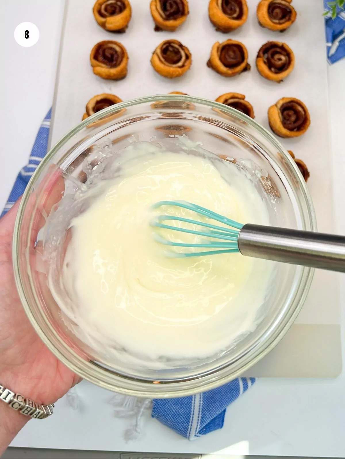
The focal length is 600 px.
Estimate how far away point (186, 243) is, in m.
0.472
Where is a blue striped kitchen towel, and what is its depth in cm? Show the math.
Pixel: (199, 409)
Edges: (162, 422), (255, 381)
Size in pixels = √((255 - 162)² + (422 - 381)²) = 102 px
Actual size ≈ 9.3 cm
Depth = focal length · actual size / size in pixels = 600 · 9.3 / 102 = 54.7 cm
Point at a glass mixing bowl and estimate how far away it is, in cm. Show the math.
Pixel: (91, 156)
Edges: (94, 381), (220, 103)
Size in pixels = √((220 - 94)² + (381 - 103)²) = 305 px
Actual size ≈ 23.9 cm
Depth = focal length · actual size / size in pixels = 600 · 23.9 / 305 = 47.0 cm
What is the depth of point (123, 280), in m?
0.470
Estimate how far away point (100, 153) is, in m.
0.500
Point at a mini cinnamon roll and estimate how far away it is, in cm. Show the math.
Pixel: (289, 117)
Edges: (268, 111), (309, 124)
Size in pixels = √((309 - 268)² + (124 - 111)²) = 43 px
Actual size ≈ 4.4 cm
Depth = focal length · actual size / size in pixels = 600 · 4.4 / 43 = 61.4 cm
